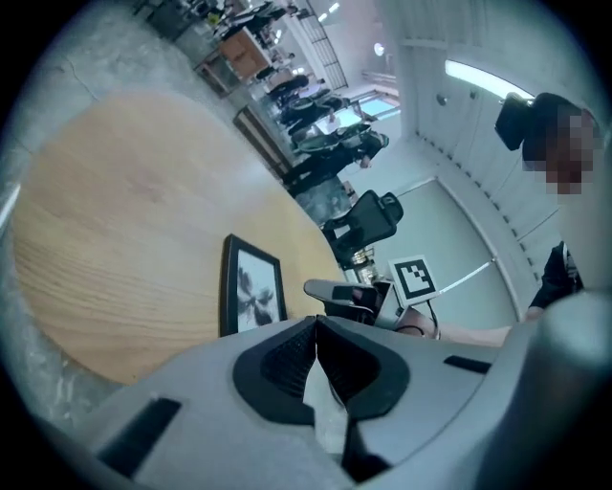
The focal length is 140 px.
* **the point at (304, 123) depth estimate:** 239 cm
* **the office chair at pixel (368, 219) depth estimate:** 124 cm
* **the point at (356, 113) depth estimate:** 363 cm
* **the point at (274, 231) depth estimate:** 33 cm
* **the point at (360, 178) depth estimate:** 265 cm
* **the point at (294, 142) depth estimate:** 272 cm
